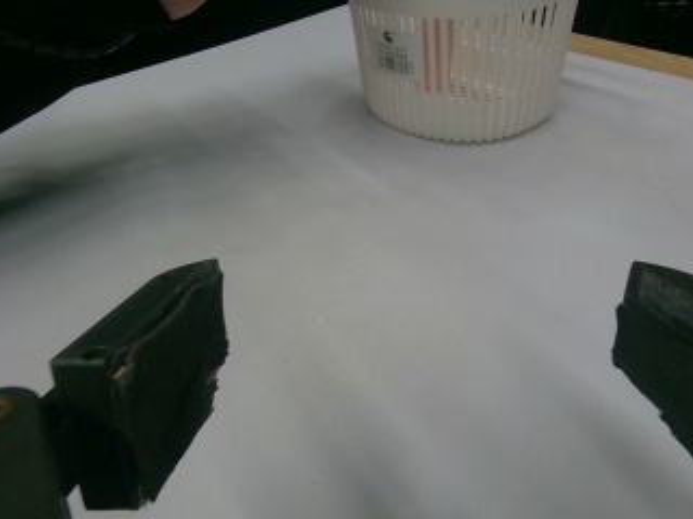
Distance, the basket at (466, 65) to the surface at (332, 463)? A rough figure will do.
Roughly 23 cm.
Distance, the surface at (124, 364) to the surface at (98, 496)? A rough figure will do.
Roughly 2 cm.
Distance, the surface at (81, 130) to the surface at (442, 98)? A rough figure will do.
Roughly 32 cm.
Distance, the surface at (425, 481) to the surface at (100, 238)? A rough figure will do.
Roughly 24 cm.
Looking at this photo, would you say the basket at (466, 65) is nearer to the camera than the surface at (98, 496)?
no
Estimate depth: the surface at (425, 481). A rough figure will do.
Roughly 16 cm.
